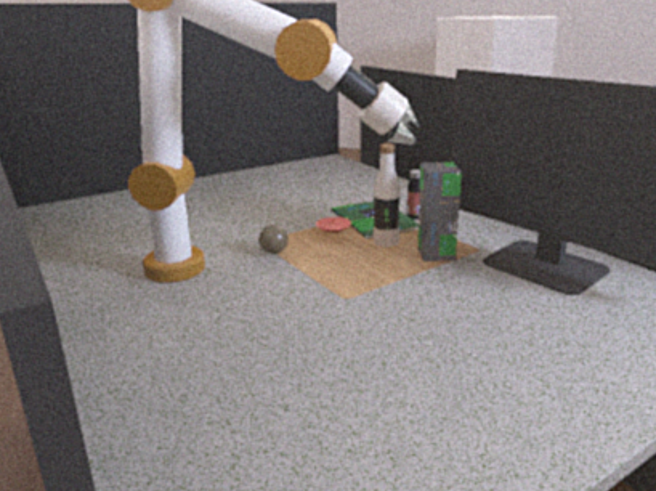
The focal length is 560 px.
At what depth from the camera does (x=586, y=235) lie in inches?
42.42

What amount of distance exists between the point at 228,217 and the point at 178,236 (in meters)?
0.35

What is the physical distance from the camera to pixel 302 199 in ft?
5.32

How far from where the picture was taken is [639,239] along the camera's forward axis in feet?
3.29

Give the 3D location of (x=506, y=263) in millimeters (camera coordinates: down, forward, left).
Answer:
(39, 1172, -375)

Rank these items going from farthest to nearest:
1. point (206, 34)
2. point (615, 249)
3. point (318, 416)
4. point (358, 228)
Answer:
point (206, 34) > point (358, 228) > point (615, 249) > point (318, 416)

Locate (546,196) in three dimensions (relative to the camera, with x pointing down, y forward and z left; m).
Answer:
(-0.099, 1.120, -0.443)

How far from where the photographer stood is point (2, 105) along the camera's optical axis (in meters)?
1.51

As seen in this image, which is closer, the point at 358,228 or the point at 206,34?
the point at 358,228

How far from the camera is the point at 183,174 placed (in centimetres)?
112.3

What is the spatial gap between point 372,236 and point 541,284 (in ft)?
1.35

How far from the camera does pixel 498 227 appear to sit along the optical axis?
1.39 m

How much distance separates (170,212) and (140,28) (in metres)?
0.34

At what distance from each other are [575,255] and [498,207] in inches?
7.68

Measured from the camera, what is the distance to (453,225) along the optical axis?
1.18m

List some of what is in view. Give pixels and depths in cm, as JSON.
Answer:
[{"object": "bottle", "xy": [387, 201], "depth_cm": 125.2}, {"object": "monitor", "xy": [583, 170], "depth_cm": 104.5}, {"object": "box", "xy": [438, 211], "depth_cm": 116.9}]

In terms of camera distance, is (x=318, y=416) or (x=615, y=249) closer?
(x=318, y=416)

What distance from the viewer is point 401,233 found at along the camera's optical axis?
1.37m
